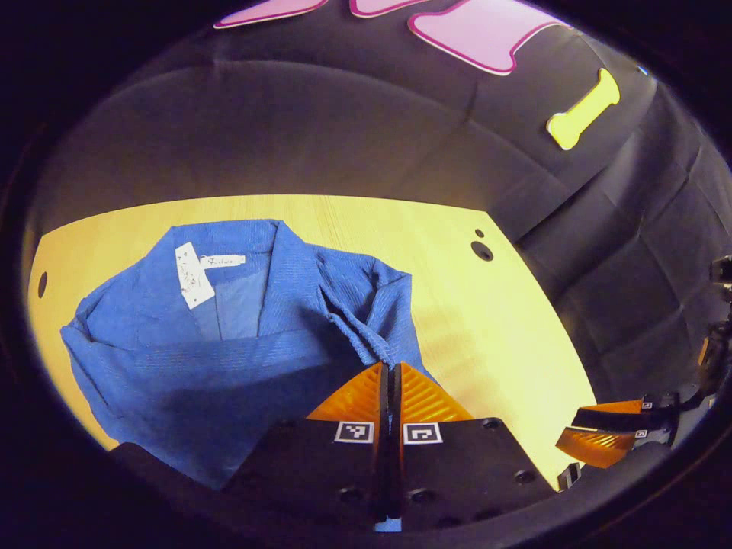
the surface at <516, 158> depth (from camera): 33.7 cm
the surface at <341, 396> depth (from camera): 10.1 cm
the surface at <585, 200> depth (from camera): 37.2 cm
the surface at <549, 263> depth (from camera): 53.3 cm
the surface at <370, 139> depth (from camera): 27.2 cm
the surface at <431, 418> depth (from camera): 7.9 cm
